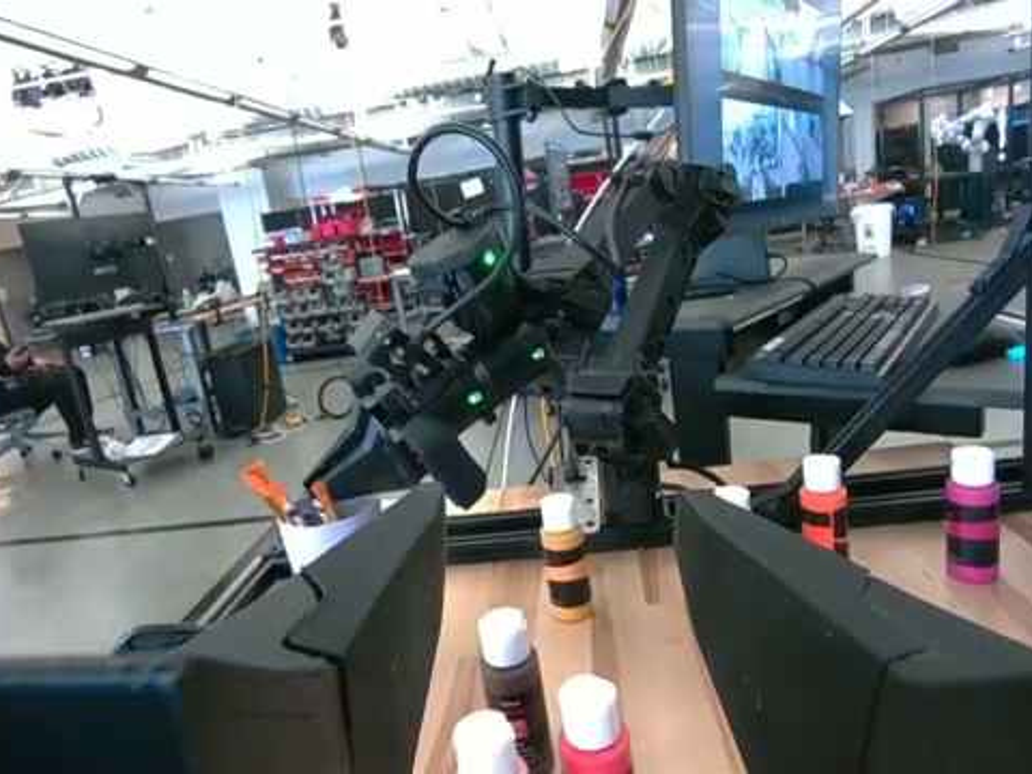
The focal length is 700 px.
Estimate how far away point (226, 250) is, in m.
5.183
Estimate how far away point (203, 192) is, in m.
5.082
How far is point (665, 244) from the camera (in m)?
0.680
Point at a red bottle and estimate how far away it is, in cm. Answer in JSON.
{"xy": [594, 738], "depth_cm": 31.1}
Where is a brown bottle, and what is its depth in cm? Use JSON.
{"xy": [514, 689], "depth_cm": 38.0}
